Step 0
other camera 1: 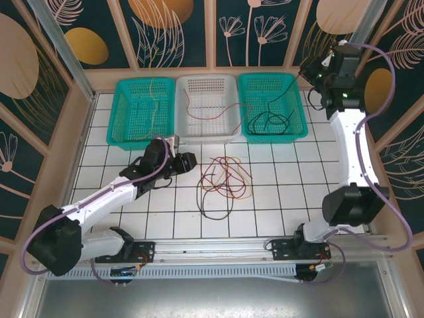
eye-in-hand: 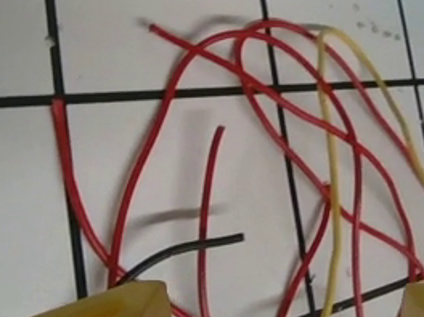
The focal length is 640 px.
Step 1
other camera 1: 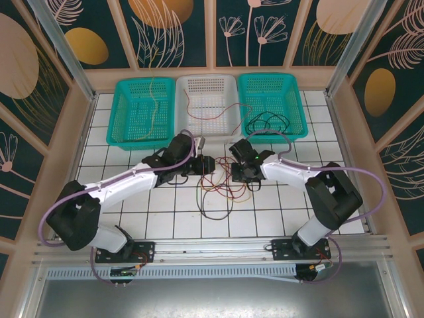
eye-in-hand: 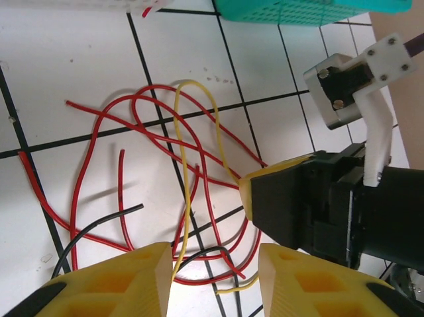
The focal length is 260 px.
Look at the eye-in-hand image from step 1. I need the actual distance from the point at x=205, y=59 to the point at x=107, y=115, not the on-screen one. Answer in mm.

116 millimetres

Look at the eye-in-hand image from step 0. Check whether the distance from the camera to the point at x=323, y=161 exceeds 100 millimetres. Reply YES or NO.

YES

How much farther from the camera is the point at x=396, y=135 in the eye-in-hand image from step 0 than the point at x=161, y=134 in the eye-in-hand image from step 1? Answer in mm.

97 millimetres

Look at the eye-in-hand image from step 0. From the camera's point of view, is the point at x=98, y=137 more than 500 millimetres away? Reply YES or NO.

NO

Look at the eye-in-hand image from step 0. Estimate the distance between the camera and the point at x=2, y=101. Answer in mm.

217 millimetres

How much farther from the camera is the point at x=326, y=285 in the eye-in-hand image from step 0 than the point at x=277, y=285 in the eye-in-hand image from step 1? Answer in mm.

215 millimetres

